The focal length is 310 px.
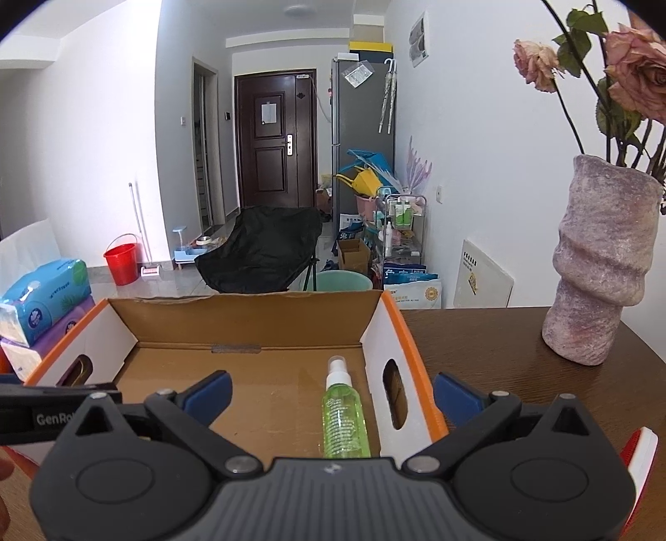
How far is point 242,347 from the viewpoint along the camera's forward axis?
13.19 inches

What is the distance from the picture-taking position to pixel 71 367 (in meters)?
0.219

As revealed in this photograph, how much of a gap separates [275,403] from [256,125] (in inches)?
178.87

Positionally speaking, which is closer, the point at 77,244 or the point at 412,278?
the point at 412,278

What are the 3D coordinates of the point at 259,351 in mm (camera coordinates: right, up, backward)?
(-82, -56, -334)

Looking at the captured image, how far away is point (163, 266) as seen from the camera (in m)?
2.495

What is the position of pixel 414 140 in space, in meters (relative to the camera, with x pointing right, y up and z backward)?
(0.560, 1.121, -1.913)

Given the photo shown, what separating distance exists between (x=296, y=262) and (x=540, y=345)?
117.4cm

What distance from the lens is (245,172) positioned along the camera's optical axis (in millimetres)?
4162

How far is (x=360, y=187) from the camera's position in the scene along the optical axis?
238.1 cm

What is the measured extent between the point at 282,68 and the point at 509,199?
4063 millimetres

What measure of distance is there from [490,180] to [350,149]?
1.835 meters

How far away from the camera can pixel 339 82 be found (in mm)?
2222

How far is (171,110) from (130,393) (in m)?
2.893

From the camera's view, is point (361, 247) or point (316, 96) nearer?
point (361, 247)

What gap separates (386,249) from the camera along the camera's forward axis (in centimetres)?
184.5

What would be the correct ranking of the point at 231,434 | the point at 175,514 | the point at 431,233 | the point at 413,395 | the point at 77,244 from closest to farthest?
1. the point at 175,514
2. the point at 413,395
3. the point at 231,434
4. the point at 431,233
5. the point at 77,244

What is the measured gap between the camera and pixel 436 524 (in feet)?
0.127

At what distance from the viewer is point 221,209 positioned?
11.736ft

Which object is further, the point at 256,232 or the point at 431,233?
the point at 431,233

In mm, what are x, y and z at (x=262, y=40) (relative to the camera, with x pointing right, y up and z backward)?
(-979, 3538, -3027)

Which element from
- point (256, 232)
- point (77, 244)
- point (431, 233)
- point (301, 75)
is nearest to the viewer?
point (256, 232)

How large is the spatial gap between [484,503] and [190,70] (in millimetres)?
3628
